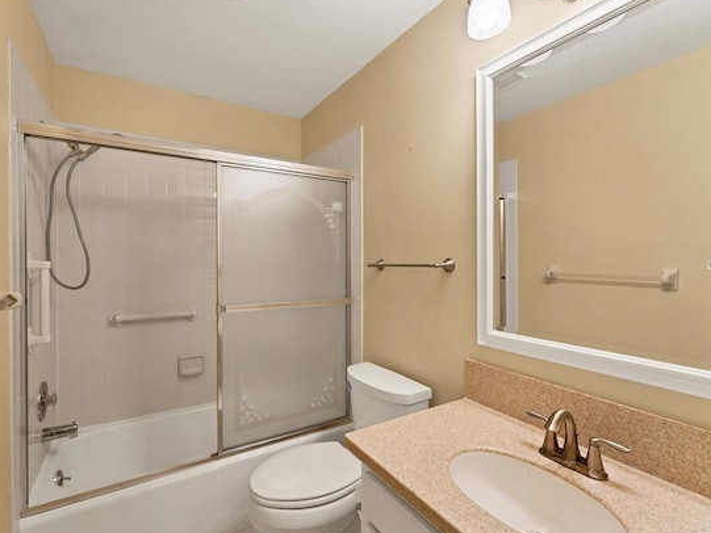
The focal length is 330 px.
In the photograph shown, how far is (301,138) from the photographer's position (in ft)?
8.59

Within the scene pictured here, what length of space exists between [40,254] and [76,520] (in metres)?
1.19

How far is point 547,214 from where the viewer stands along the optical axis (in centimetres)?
113

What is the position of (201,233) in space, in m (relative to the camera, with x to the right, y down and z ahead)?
(-1.08, -0.23, 2.22)

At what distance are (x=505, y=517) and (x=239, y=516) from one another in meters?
1.28

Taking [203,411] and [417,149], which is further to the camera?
[203,411]

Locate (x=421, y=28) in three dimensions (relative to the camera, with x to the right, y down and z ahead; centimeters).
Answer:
(29, -109, 153)

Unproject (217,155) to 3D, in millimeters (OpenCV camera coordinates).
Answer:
(-681, -544, 1562)

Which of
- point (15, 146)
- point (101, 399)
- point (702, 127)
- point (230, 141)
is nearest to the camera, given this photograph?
point (702, 127)

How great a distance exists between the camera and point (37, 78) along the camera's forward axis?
55.6 inches

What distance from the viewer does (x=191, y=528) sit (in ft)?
4.70

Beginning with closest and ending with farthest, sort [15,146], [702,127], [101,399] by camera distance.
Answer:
[702,127], [15,146], [101,399]

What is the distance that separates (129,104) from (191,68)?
0.48 meters

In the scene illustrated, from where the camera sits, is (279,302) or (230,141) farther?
(230,141)

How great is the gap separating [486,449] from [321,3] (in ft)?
5.88

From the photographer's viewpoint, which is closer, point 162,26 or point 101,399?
point 162,26

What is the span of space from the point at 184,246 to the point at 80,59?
3.84ft

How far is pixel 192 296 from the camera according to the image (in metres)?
2.20

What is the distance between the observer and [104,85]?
188cm

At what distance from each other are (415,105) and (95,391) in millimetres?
2428

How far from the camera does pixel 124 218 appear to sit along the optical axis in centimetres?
198

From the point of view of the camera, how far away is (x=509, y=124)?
1.22 metres

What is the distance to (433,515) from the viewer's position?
685mm
